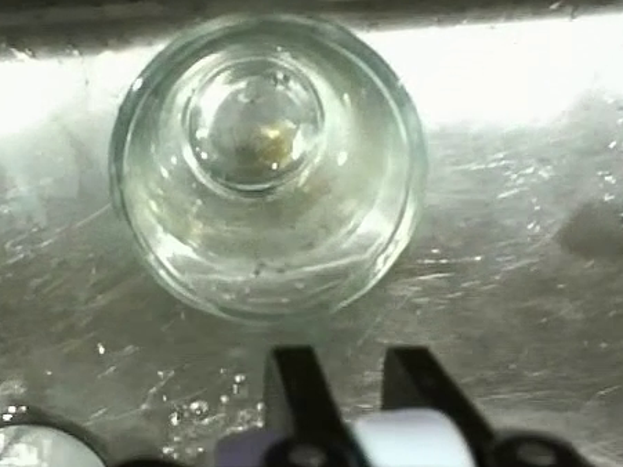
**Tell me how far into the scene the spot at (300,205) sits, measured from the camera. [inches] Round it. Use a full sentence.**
The spot at (300,205) has a depth from the camera of 15 inches.

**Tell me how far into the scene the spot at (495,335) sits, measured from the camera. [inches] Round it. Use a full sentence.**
The spot at (495,335) has a depth from the camera of 17 inches.

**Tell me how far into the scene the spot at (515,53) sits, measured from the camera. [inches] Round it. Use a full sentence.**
The spot at (515,53) has a depth from the camera of 16 inches.

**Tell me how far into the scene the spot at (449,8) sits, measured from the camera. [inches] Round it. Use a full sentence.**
The spot at (449,8) has a depth from the camera of 16 inches.

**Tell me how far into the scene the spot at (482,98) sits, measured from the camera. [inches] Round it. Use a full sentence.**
The spot at (482,98) has a depth from the camera of 16 inches.

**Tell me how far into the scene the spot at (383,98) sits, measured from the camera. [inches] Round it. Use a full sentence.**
The spot at (383,98) has a depth from the camera of 12 inches.

